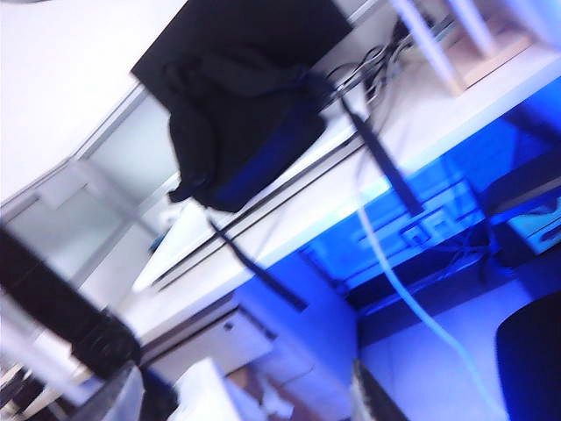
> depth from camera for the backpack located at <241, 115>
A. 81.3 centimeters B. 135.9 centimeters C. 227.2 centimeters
A.
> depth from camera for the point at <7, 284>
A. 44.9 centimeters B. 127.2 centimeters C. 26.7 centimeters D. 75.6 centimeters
A.
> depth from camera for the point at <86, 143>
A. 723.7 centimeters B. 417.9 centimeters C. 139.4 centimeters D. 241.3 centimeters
C.
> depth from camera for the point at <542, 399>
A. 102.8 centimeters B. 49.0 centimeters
B.
